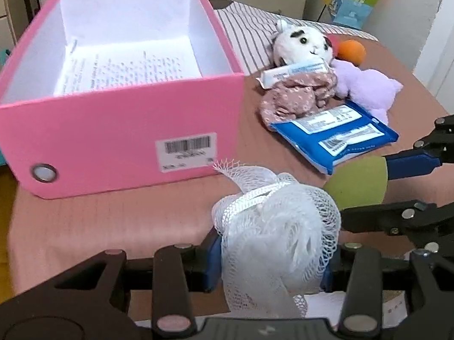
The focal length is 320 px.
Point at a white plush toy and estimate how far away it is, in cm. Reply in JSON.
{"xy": [298, 43], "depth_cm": 38.3}
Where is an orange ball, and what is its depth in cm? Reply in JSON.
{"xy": [352, 51], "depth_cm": 45.9}
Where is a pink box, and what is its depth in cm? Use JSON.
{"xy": [120, 87], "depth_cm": 19.3}
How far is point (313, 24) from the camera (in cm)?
60.9
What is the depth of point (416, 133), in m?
0.389
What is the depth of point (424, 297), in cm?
6.5
